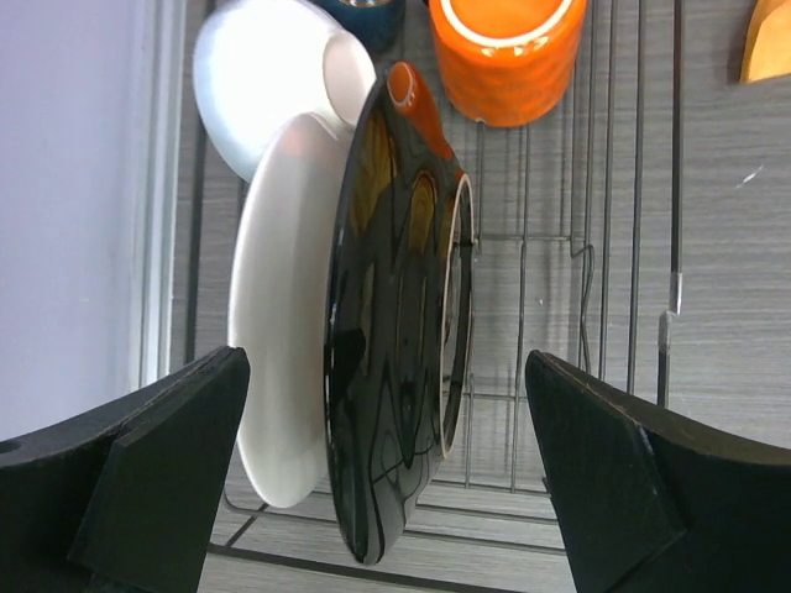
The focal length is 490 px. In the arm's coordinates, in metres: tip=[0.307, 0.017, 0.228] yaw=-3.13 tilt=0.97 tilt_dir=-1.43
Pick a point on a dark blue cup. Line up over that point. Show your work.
Dark blue cup: pixel (375, 21)
Going straight down, the gripper lands at: (439, 346)
Gap right in the image: about -0.034 m
Gap up in the image: about 0.205 m
Image right, in the arm's axes = (cos(yaw), sin(yaw)) = (cos(-3.13), sin(-3.13)) = (-1.000, -0.012)
Image up, in the arm's axes = (-sin(yaw), cos(yaw)) = (0.012, -1.000)
Move = gap right * image right + gap up * image up = -0.034 * (-1.000, -0.012) + 0.205 * (0.012, -1.000) = (0.036, -0.205) m
New position = tip + move = (0.307, 0.017) + (0.036, -0.205) = (0.343, -0.188) m
Length of the move = sqrt(0.036^2 + (-0.205)^2) = 0.208 m
Lined up already (within 0.02 m)? 0.208 >= 0.02, so no
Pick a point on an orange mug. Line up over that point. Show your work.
Orange mug: pixel (507, 52)
Going straight down, the gripper lands at: (439, 346)
Gap right in the image: about 0.045 m
Gap up in the image: about 0.152 m
Image right, in the arm's axes = (cos(yaw), sin(yaw)) = (cos(-3.13), sin(-3.13)) = (-1.000, -0.012)
Image up, in the arm's axes = (-sin(yaw), cos(yaw)) = (0.012, -1.000)
Move = gap right * image right + gap up * image up = 0.045 * (-1.000, -0.012) + 0.152 * (0.012, -1.000) = (-0.043, -0.153) m
New position = tip + move = (0.307, 0.017) + (-0.043, -0.153) = (0.264, -0.136) m
Length of the move = sqrt((-0.043)^2 + (-0.153)^2) = 0.159 m
Lined up already (within 0.02 m)? 0.159 >= 0.02, so no
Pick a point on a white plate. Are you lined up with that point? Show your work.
White plate: pixel (284, 241)
Going straight down, the gripper lands at: (439, 346)
Gap right in the image: about -0.047 m
Gap up in the image: about 0.045 m
Image right, in the arm's axes = (cos(yaw), sin(yaw)) = (cos(-3.13), sin(-3.13)) = (-1.000, -0.012)
Image up, in the arm's axes = (-sin(yaw), cos(yaw)) = (0.012, -1.000)
Move = gap right * image right + gap up * image up = -0.047 * (-1.000, -0.012) + 0.045 * (0.012, -1.000) = (0.048, -0.044) m
New position = tip + move = (0.307, 0.017) + (0.048, -0.044) = (0.355, -0.027) m
Length of the move = sqrt(0.048^2 + (-0.044)^2) = 0.065 m
Lined up (within 0.02 m)? 0.065 >= 0.02, so no
